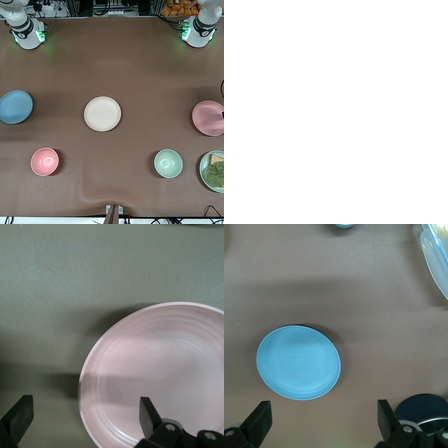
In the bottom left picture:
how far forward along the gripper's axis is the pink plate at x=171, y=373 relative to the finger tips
4.6 cm ahead.

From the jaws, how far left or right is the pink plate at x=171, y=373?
From here, 9.5 cm to the right.

